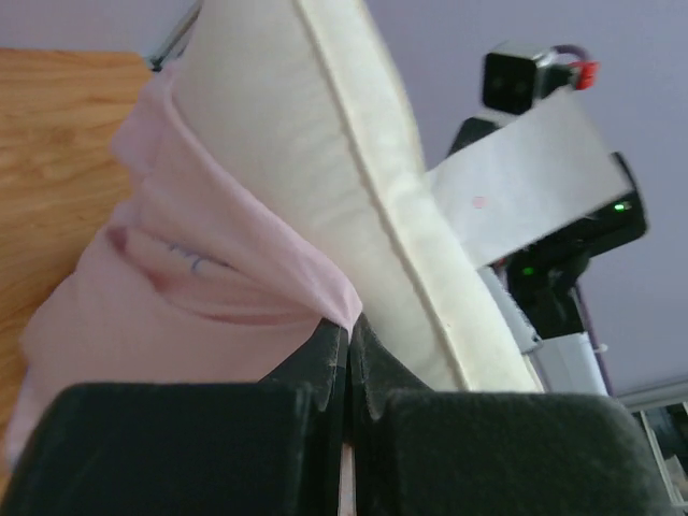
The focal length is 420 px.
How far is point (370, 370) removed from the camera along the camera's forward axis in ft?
0.285

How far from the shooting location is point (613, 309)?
743 millimetres

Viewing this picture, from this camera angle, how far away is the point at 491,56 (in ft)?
0.944

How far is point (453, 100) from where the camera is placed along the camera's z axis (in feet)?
2.285

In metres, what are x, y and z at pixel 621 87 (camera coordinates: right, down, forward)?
(0.399, -0.256, 0.609)

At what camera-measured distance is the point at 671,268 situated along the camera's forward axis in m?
0.684

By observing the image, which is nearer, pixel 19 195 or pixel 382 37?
pixel 19 195

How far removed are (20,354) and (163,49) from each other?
639 millimetres

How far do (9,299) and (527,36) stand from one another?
771 mm

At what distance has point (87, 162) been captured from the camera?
0.615 metres

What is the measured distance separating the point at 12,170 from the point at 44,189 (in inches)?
1.55

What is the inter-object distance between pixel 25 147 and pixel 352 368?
0.657 metres

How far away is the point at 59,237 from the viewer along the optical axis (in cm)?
53.9

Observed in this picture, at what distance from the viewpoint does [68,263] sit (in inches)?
21.01

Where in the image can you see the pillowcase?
[194,301]

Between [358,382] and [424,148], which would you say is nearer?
[358,382]

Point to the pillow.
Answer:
[323,140]

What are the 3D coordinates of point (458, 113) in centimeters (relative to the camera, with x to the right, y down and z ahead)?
(18.1, -24.9, 70.2)

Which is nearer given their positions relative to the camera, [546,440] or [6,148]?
[546,440]
